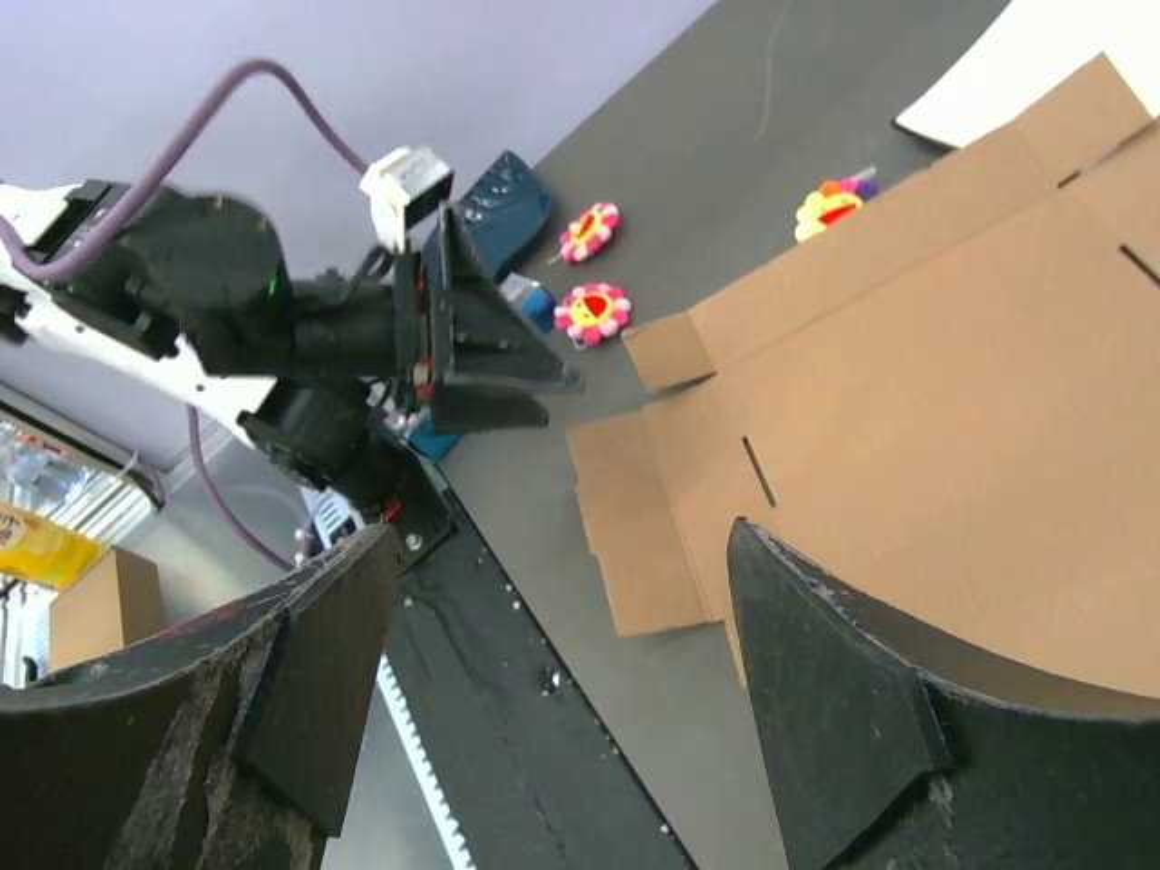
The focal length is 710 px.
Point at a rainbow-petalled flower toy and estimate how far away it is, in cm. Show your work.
Location: (593, 312)
Edges: (569, 337), (618, 288)
Span in the image = sqrt((618 - 569)^2 + (337 - 288)^2) = 69 px
Actual span ≈ 6.4 cm
Distance from the camera = focal length * actual span / span in the image = 710 * 6.4 / 69 = 65.9 cm
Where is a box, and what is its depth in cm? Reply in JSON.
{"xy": [115, 608], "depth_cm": 66.1}
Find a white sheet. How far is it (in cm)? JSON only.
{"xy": [1041, 40], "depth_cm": 54.6}
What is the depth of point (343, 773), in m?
0.12
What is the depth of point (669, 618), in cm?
44.8
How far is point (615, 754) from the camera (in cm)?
43.6
